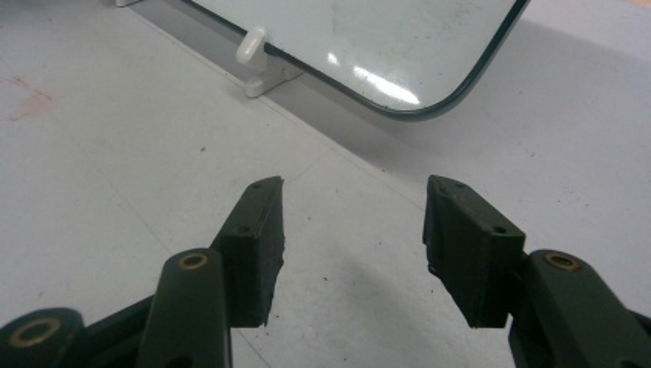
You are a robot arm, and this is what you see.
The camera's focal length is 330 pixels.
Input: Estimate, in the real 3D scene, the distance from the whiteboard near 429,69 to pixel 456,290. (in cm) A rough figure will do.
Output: around 10 centimetres
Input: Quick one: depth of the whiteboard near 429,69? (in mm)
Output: around 147 millimetres
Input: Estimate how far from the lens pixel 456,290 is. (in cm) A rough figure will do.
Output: around 8 centimetres
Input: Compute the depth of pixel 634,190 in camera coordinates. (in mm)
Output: around 165 millimetres
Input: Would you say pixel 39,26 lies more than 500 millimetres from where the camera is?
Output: nope
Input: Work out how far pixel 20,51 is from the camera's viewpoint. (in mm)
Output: around 231 millimetres
